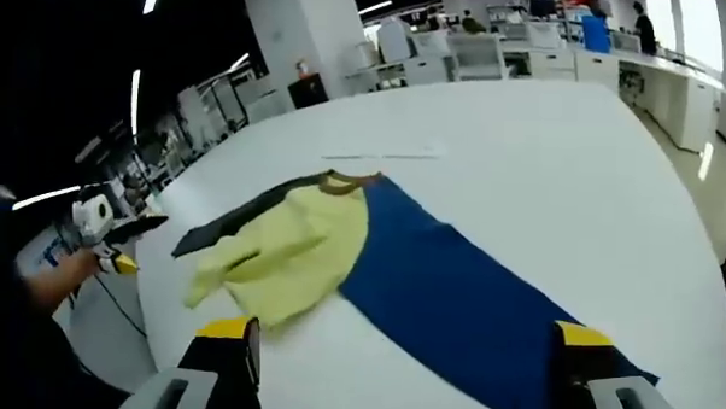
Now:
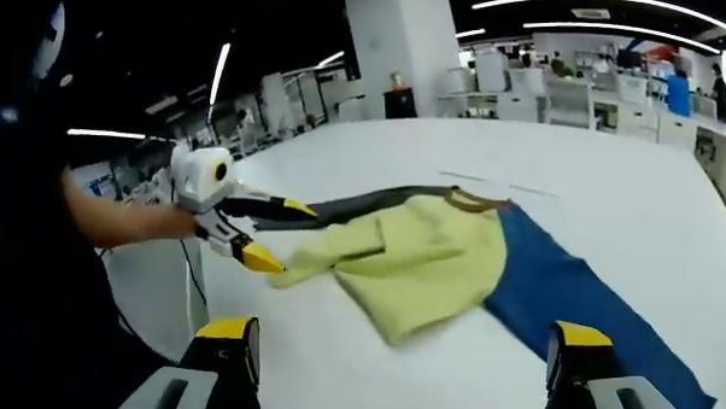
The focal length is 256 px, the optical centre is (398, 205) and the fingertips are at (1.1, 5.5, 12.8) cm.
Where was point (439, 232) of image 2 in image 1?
[305, 222]
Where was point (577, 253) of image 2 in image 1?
[445, 218]
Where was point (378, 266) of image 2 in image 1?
[255, 269]
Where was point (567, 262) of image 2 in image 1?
[433, 229]
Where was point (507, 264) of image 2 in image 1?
[366, 244]
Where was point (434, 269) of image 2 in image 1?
[300, 262]
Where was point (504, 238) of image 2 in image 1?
[367, 215]
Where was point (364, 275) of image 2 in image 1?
[247, 281]
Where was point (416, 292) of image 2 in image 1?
[283, 289]
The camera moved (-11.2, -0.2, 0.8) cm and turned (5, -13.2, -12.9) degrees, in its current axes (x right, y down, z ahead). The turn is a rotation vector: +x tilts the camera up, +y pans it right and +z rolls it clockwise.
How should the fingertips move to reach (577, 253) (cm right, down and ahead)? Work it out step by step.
In image 1: (445, 218)
Lens distortion: too large to triangulate
Depth by eye ≈ 27.0 cm
Right of the camera ≈ 23.2 cm
Down from the camera ≈ 6.3 cm
Offset = (right, down, depth) - fingertips = (23.2, 6.3, 27.0) - (1.1, 5.5, 12.8) = (22.1, 0.8, 14.2) cm
Would the fingertips close on that exact spot? no
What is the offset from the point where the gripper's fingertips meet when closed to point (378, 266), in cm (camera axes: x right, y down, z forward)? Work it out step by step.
In image 1: (255, 269)
Lens distortion: too large to triangulate
Depth by eye ≈ 31.5 cm
Right of the camera = (x - centre x) · depth / focal length = (378 - 398) · 31.5 / 256 = -2.5 cm
Down from the camera = (y - centre y) · depth / focal length = (266 - 205) · 31.5 / 256 = 7.5 cm
Offset = (right, down, depth) - fingertips = (-2.5, 7.5, 31.5) - (1.1, 5.5, 12.8) = (-3.6, 2.0, 18.7) cm
Would the fingertips close on that exact spot? no
